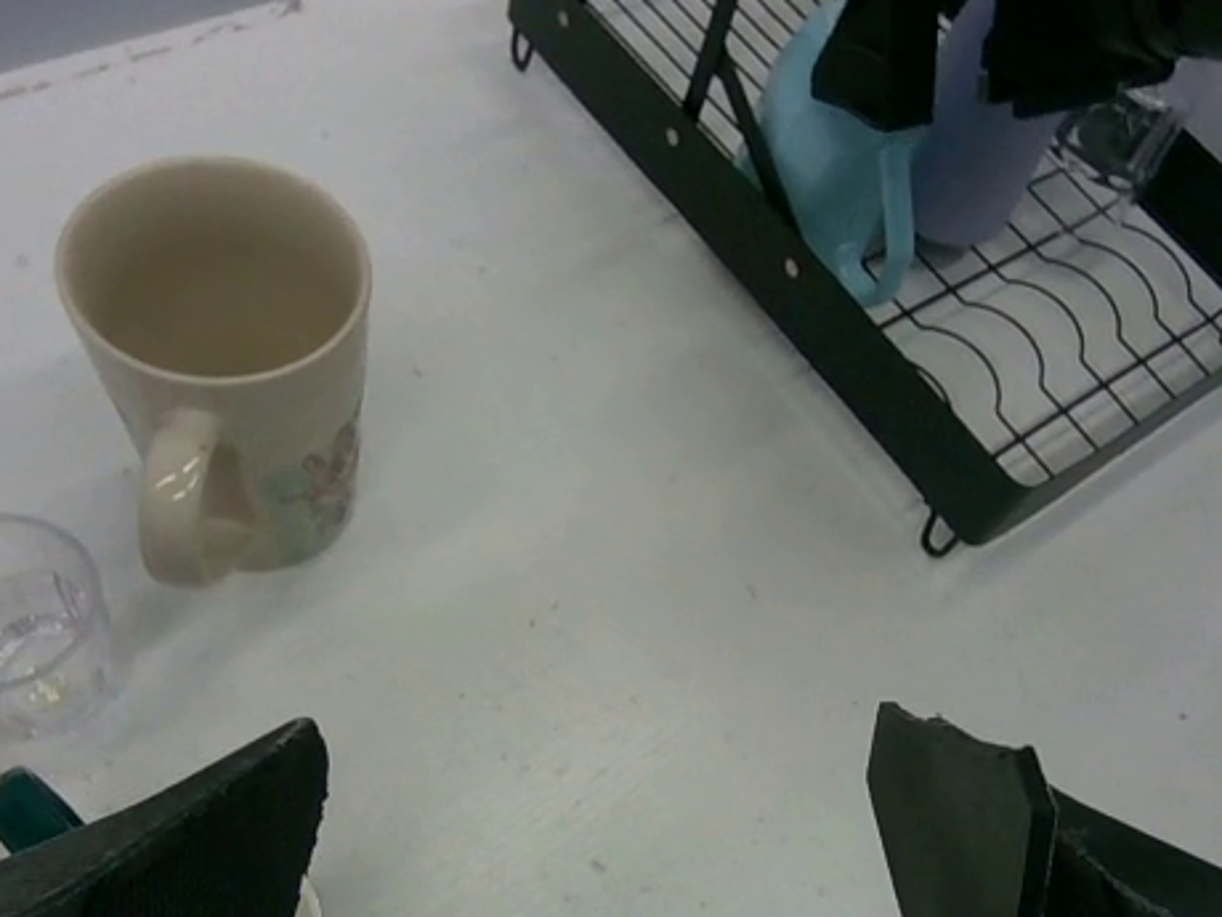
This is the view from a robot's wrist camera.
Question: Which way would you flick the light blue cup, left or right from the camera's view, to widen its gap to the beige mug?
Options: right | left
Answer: right

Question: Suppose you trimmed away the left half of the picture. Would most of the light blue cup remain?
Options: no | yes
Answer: yes

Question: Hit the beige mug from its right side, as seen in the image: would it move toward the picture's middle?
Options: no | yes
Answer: no

